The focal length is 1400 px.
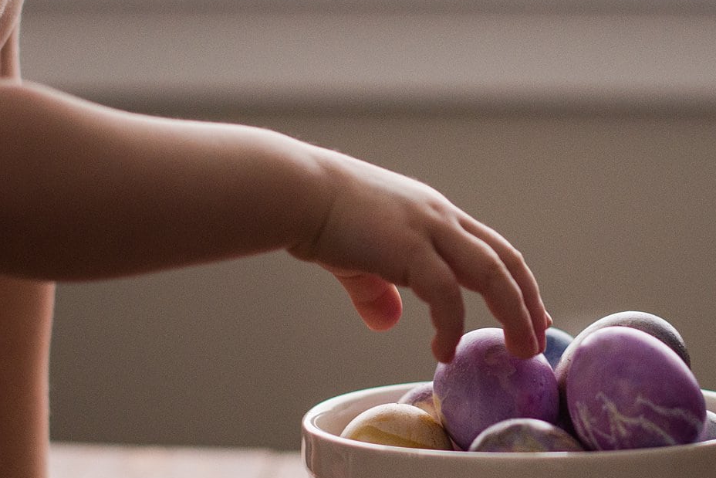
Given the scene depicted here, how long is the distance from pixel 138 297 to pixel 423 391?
83 cm

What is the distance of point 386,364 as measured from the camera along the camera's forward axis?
1.42 metres

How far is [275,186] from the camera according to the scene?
1.86ft

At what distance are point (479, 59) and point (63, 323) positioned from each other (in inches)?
20.1

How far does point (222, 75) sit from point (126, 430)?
0.39 metres

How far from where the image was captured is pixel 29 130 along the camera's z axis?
1.77 feet

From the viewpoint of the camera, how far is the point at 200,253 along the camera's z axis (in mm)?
565

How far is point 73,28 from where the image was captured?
4.58 feet

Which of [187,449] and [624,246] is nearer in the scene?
[187,449]

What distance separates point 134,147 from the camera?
0.55 m

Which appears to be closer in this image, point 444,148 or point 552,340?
point 552,340

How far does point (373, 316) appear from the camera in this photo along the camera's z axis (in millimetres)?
691

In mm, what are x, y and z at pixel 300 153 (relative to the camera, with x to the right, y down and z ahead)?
(-23, -35, 583)

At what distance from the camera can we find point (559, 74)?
1343mm

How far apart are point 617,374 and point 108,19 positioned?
942 mm

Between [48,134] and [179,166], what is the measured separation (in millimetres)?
50

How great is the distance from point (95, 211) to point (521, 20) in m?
0.86

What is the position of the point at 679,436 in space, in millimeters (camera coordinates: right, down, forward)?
(131, 81, 559)

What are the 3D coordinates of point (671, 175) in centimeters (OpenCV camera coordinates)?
(31, -6, 138)

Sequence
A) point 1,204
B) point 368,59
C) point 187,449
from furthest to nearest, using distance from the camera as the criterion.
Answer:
point 368,59
point 187,449
point 1,204

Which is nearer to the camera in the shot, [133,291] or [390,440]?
[390,440]

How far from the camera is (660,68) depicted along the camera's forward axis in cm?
133

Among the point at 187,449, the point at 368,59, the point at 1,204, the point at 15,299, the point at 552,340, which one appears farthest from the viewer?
the point at 368,59
